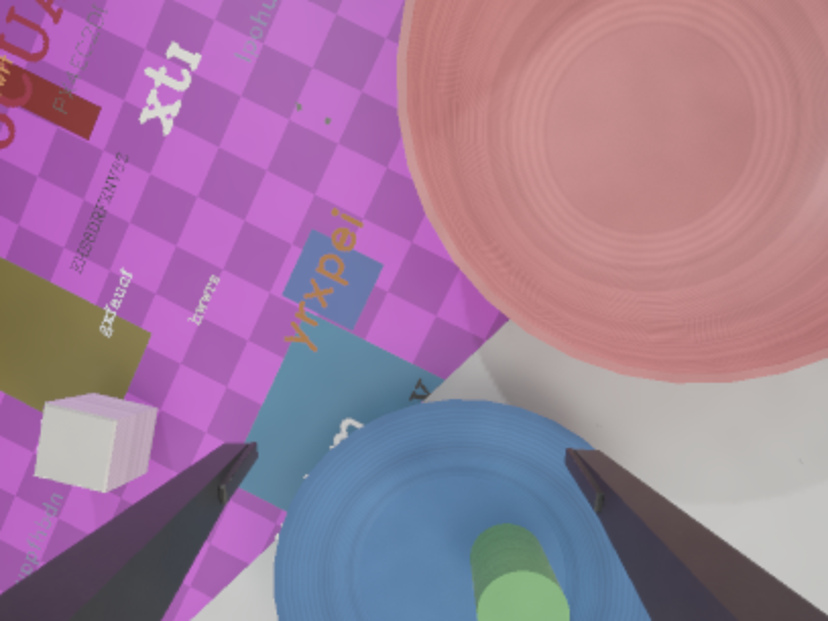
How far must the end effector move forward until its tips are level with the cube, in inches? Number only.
2.8
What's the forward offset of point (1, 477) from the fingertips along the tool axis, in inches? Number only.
3.9
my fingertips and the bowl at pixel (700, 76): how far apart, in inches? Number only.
7.4
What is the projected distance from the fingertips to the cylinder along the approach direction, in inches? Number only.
1.5
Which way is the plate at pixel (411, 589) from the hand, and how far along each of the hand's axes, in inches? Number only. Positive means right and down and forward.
(+0.0, +4.0, +3.0)
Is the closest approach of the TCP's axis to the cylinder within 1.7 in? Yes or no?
No.
